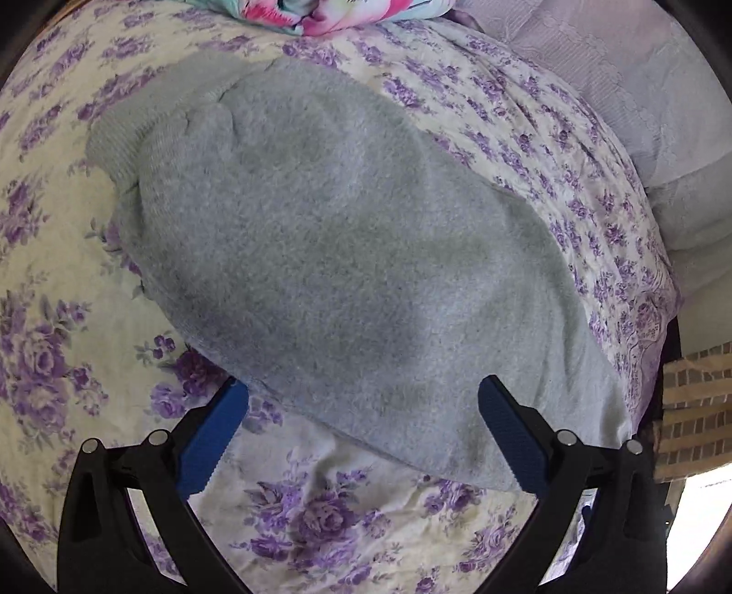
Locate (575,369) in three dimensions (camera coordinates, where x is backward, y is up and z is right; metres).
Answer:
(-0.200, -0.063, 0.198)

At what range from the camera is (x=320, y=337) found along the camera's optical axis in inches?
4.02

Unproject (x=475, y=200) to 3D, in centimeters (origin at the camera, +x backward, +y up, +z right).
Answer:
(-17.1, 6.8, 7.7)

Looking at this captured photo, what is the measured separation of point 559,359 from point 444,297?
144 millimetres

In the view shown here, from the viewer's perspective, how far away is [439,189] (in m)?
0.149

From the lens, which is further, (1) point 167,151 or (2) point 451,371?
(2) point 451,371

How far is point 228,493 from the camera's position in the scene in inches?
3.71

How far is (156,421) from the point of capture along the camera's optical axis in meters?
0.088

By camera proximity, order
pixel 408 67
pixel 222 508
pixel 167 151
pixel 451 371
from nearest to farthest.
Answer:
pixel 167 151, pixel 222 508, pixel 451 371, pixel 408 67

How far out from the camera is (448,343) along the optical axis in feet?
0.447

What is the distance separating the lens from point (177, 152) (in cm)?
6.4

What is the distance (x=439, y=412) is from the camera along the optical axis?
13.0cm

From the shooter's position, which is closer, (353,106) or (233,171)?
(233,171)

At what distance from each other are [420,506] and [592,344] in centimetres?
23.9

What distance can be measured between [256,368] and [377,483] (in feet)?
0.306

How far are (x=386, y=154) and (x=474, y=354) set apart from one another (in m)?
0.116

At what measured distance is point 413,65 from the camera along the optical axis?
0.797 ft
